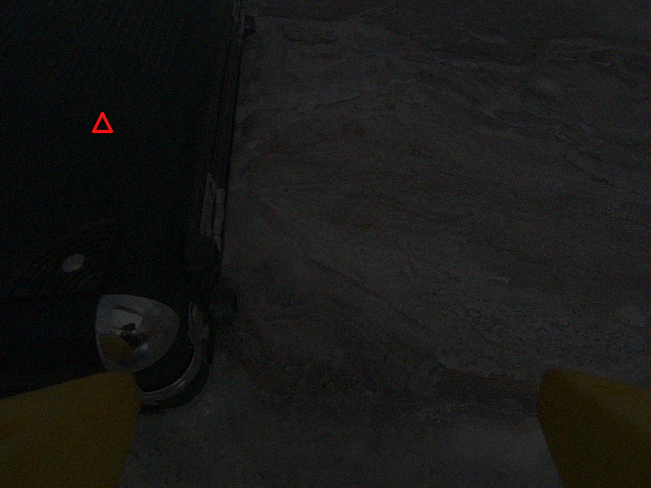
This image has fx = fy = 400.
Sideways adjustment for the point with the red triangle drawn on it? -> left: 3.3 in
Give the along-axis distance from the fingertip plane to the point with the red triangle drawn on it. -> 3.0 in
